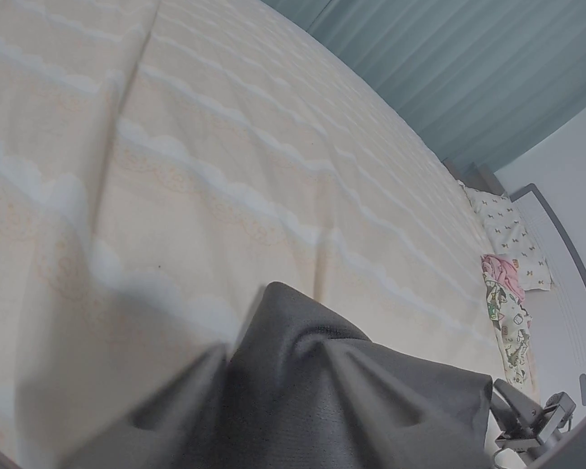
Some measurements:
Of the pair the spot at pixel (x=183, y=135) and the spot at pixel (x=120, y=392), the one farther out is the spot at pixel (x=183, y=135).
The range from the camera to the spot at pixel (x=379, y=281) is 8 in.
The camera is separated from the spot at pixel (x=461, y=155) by 58 in.
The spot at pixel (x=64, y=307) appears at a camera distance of 2 in.
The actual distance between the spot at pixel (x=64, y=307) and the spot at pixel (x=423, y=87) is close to 65 in.
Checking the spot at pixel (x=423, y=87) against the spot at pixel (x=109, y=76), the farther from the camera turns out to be the spot at pixel (x=423, y=87).
